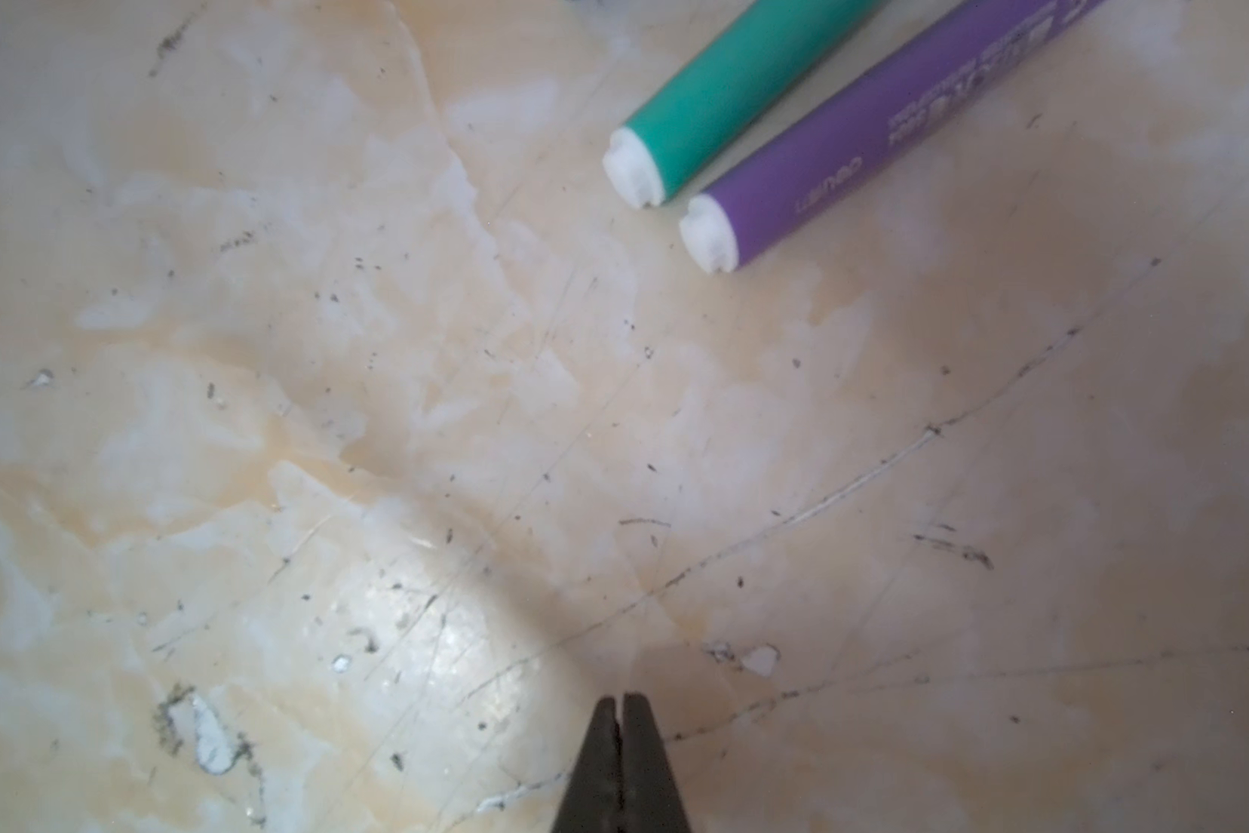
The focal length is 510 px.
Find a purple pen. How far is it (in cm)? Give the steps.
Position in the image: (900, 99)
Edge pixels: (860, 77), (909, 145)
Size in the image = sqrt((909 - 860)^2 + (145 - 77)^2) = 84 px
Physical size: about 1.7 cm
Distance from the camera = focal length * physical size / size in the image = 510 * 1.7 / 84 = 10.3 cm
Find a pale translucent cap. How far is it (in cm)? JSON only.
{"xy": [710, 237], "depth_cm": 9.8}
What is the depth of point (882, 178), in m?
0.107
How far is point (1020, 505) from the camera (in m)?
0.104
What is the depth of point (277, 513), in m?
0.110
